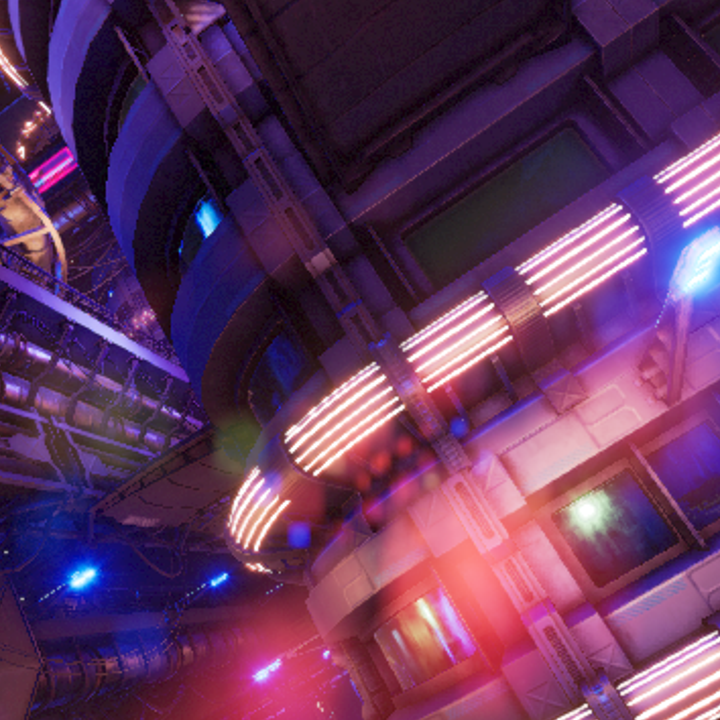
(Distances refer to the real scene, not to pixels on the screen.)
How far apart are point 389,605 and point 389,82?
281 inches

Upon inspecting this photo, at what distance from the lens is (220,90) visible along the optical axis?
10.9 metres

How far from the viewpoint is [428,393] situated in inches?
310

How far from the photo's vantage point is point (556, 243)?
8.07 meters

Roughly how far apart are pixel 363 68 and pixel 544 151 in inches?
117

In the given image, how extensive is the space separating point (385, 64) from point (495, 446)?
5124mm

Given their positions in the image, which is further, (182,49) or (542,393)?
(182,49)

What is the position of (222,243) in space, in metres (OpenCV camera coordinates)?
(-2.06, -1.66, 10.52)

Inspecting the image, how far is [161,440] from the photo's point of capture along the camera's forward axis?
24.3 meters

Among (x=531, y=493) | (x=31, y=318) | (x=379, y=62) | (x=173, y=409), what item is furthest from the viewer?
(x=173, y=409)

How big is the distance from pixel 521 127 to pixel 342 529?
632cm

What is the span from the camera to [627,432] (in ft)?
25.6

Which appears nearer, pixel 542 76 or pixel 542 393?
pixel 542 393

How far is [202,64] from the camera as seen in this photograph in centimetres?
1120

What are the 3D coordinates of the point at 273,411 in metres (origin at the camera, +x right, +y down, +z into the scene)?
(-1.42, 0.95, 10.97)

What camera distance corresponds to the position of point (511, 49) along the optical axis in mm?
9716

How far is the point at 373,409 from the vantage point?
8.04 meters

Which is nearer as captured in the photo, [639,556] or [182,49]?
[639,556]

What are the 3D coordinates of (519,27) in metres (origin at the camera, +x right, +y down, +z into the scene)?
(2.22, -4.40, 9.74)

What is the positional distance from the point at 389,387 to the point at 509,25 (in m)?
5.32

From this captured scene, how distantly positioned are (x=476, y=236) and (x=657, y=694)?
21.8ft

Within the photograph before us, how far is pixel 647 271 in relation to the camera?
8.15m

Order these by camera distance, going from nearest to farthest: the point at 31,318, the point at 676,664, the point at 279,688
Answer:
the point at 676,664
the point at 31,318
the point at 279,688
